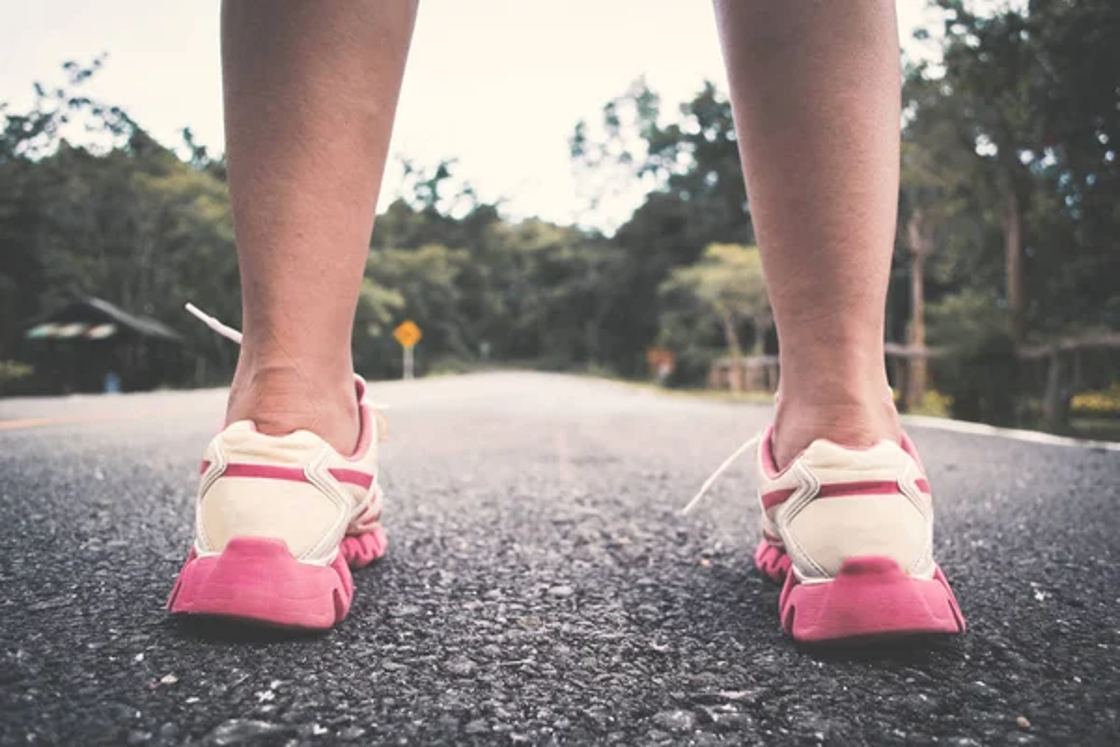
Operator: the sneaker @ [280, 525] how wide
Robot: about 85 mm
